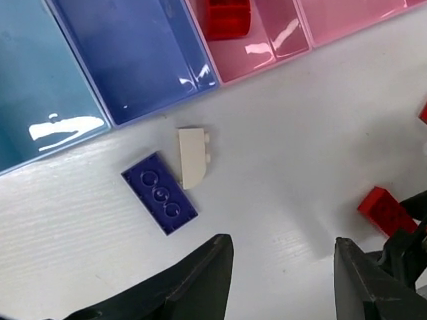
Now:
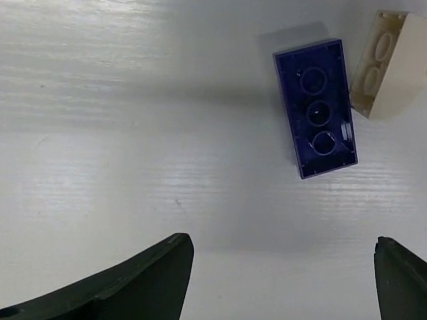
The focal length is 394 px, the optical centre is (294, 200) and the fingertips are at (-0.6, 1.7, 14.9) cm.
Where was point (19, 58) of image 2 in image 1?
out of view
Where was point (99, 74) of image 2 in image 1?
[24, 217]
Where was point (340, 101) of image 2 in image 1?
[171, 184]
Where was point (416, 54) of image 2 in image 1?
[194, 147]
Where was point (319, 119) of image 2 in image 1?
[163, 198]
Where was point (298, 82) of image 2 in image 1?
[141, 182]
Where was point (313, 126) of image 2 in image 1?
[160, 203]
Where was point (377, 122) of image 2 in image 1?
[191, 188]
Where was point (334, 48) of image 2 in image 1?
[154, 157]
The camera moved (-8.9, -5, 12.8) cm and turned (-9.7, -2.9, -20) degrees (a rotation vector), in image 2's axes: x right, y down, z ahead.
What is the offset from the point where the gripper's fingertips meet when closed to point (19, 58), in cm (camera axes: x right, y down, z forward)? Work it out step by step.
Match in image 1: out of view, so can't triangulate
Estimated depth ~ 16.4 cm
Right of the camera ~ -11.6 cm
Down from the camera ~ -6.0 cm
From the fingertips = (right, down, depth) - fingertips = (-11.6, -6.0, 16.4) - (-0.6, 1.7, 14.9) = (-11.0, -7.7, 1.5) cm
Between the fingers? no
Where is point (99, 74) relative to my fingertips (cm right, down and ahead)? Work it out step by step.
Match in image 1: (24, 217)
Lens distortion: small, but there's too little parallax to triangulate reliably
Estimated depth ~ 17.3 cm
Right of the camera = (x - centre x) * depth / focal length = (99 - 294) * 17.3 / 394 = -8.6 cm
Down from the camera = (y - centre y) * depth / focal length = (74 - 200) * 17.3 / 394 = -5.5 cm
From the fingertips = (right, down, depth) - fingertips = (-8.6, -5.5, 17.3) - (-0.6, 1.7, 14.9) = (-8.0, -7.2, 2.4) cm
Between the fingers? no
